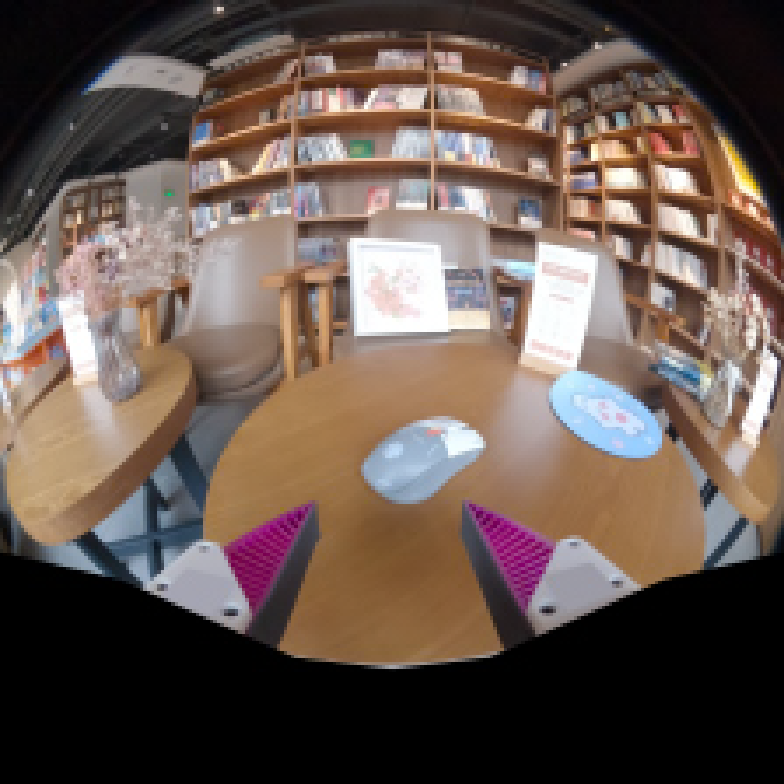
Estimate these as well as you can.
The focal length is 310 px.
The depth at the small grey oval mouse is 0.255 meters.
The true width of the small grey oval mouse is 0.061 meters.
